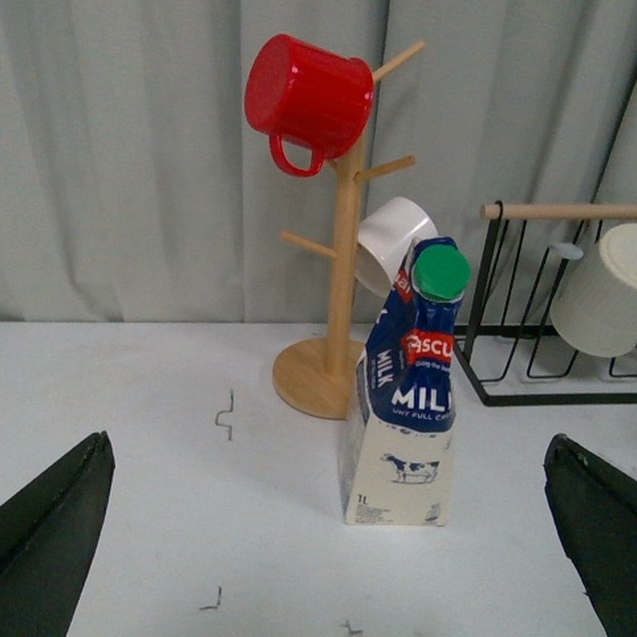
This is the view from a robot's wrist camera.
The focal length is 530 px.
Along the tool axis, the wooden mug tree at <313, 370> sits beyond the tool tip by 14.4 inches.
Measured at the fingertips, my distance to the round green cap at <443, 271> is 8.6 inches.
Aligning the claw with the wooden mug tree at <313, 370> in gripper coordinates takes 1.4 inches right and 9.4 inches down.
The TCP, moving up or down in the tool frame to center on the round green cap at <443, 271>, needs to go 2.0 inches down.
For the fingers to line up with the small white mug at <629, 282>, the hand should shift 11.0 inches right.
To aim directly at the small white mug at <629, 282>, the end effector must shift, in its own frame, down.
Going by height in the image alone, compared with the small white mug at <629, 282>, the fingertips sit lower.
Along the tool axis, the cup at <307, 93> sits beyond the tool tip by 12.0 inches.
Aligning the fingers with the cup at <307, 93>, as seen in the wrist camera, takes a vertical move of 1.1 inches up.
